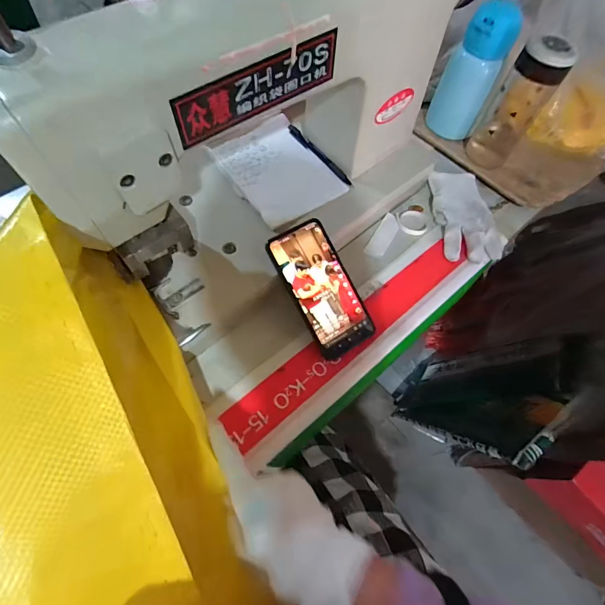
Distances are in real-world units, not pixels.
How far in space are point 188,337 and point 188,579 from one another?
227 mm

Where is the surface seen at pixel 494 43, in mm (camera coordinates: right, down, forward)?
(260, -350, 491)

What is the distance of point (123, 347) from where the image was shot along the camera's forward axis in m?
0.374

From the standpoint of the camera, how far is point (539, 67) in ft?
1.515

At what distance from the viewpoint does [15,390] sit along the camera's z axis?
0.677ft

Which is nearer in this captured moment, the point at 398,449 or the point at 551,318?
the point at 551,318

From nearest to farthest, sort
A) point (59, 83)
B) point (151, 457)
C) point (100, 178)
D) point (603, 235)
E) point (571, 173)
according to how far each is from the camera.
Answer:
point (59, 83)
point (100, 178)
point (151, 457)
point (571, 173)
point (603, 235)

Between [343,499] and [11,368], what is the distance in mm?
397

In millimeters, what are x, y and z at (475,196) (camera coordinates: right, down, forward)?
(274, -168, 575)

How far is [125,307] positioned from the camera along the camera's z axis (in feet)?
1.314

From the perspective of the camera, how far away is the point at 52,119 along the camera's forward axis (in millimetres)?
224

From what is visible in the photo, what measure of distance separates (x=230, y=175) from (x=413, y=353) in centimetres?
94.6

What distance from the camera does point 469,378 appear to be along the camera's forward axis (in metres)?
0.991

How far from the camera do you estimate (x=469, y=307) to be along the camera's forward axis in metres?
1.178

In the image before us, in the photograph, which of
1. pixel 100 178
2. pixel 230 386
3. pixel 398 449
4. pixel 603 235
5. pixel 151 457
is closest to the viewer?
pixel 100 178

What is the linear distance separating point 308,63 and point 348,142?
0.165 m

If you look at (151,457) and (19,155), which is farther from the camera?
(151,457)

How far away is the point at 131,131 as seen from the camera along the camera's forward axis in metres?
0.256

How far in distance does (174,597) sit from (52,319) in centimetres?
19.4

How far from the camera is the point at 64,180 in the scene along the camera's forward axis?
25.4 cm

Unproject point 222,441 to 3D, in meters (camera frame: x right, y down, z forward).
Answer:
(-0.075, 0.131, 0.340)

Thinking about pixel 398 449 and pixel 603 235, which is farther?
pixel 398 449

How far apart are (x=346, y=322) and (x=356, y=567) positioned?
256 mm
